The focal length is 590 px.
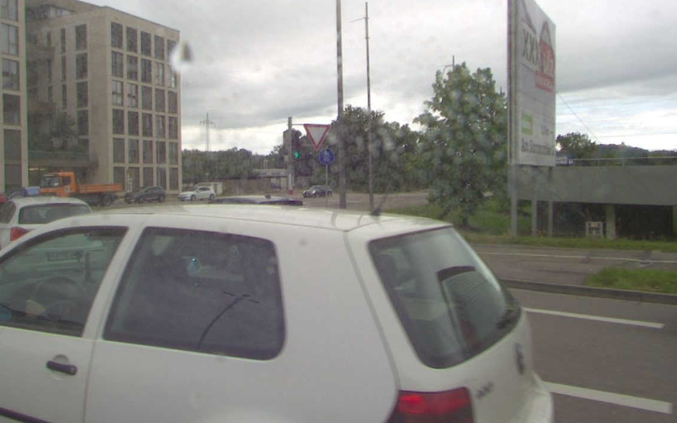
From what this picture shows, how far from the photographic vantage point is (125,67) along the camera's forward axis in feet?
238

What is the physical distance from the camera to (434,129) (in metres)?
30.2

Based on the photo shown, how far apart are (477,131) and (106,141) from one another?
54771 millimetres

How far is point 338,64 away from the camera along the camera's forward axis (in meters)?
18.4

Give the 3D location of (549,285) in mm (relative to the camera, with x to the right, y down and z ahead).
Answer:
(3176, 1064, 9305)

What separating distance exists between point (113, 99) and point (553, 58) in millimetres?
63765

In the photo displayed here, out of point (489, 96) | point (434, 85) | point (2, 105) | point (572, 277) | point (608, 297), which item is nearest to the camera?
point (608, 297)

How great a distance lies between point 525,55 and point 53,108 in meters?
72.7

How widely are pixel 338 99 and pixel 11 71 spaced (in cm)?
5300

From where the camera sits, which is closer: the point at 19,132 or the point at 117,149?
the point at 19,132

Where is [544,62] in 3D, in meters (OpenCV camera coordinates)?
(5.73, -4.05, 16.93)

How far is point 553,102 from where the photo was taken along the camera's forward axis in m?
18.1

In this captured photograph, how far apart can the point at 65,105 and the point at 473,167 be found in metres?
61.9

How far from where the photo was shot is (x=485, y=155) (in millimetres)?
30597

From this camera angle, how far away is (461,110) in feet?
97.6

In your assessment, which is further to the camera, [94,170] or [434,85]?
[94,170]

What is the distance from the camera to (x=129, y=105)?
73.3 m

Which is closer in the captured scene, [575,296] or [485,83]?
[575,296]

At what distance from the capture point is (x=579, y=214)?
30953mm

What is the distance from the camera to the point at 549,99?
1750 cm

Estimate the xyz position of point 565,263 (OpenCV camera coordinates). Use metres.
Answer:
(4.08, 0.90, 11.12)

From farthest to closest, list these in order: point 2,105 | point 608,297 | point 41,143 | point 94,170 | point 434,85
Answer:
point 94,170, point 41,143, point 2,105, point 434,85, point 608,297

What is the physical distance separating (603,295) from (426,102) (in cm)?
2479
